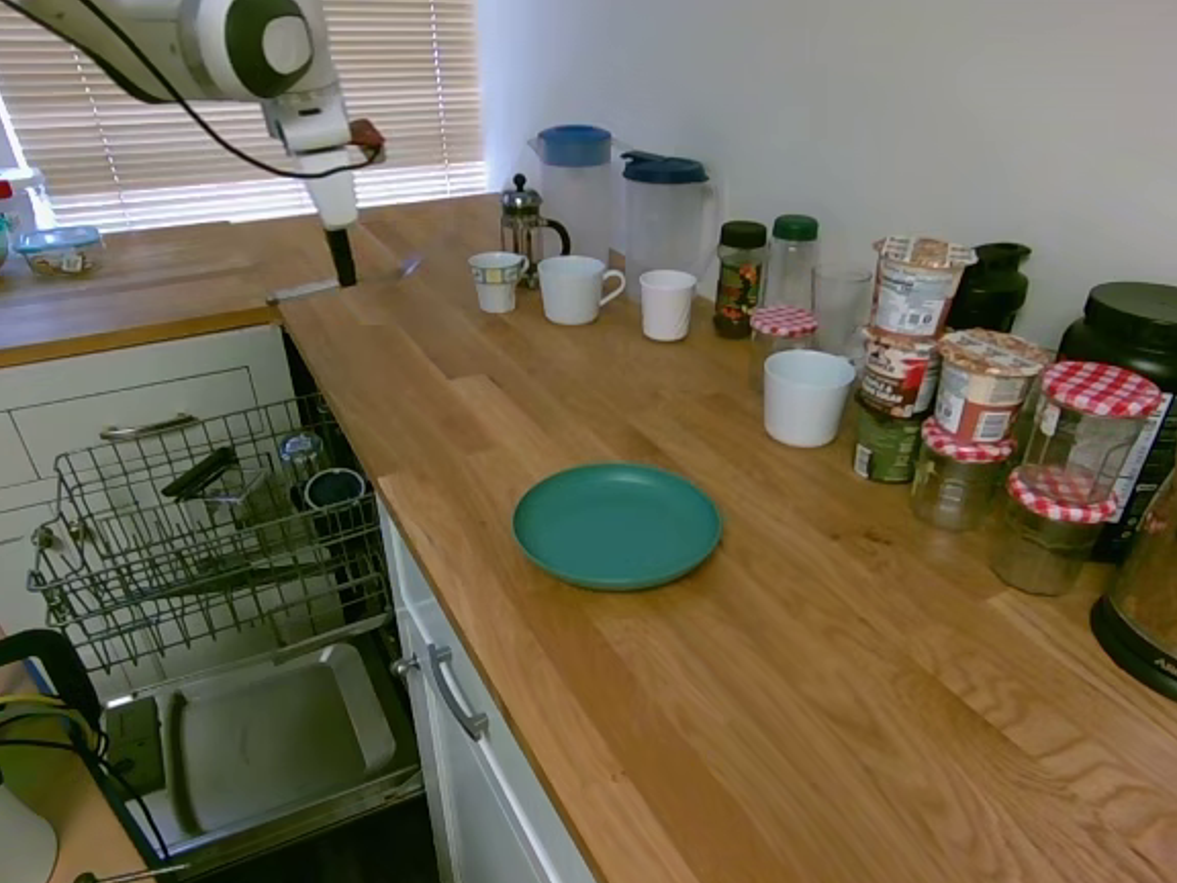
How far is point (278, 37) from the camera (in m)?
0.710
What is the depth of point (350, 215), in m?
0.825
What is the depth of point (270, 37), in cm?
70.2
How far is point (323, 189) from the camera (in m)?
0.802
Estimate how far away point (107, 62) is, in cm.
70.7
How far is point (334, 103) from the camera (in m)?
0.809
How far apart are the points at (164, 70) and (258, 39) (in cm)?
9.6
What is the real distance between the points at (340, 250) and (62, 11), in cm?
33.5
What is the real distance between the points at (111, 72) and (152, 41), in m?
0.058
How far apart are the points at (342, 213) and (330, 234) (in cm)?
9.4
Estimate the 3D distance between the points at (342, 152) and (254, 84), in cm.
10.6
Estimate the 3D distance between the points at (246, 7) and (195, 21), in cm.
4.5
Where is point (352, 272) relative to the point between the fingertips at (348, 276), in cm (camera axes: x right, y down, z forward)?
0.8, -0.2, -1.0
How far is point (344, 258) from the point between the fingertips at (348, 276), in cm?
3.1
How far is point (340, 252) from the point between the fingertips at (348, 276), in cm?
4.0
